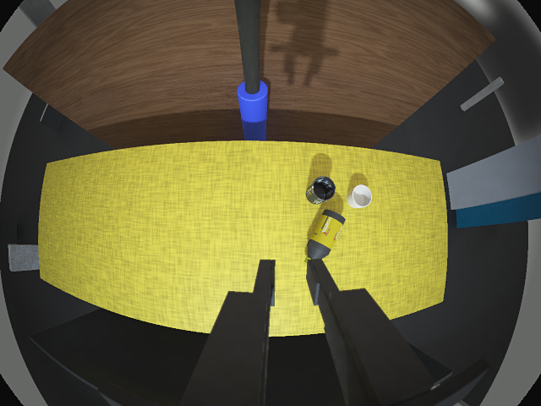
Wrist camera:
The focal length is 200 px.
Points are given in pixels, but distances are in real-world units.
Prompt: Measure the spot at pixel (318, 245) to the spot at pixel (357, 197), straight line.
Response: 180mm.

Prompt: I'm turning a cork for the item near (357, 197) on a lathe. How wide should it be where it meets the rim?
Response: 52mm.

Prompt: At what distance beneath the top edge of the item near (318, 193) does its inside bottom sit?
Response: 68mm.

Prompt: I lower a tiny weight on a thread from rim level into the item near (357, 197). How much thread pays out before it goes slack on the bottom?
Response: 34mm.

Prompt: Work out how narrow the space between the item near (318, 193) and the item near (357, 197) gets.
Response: 57mm.

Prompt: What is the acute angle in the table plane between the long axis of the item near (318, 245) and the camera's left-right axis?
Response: 61°.

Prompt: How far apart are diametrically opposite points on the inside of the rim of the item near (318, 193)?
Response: 50mm.

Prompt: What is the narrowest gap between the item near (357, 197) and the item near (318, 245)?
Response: 49mm.

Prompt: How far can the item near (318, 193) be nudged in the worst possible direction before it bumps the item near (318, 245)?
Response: 17mm.

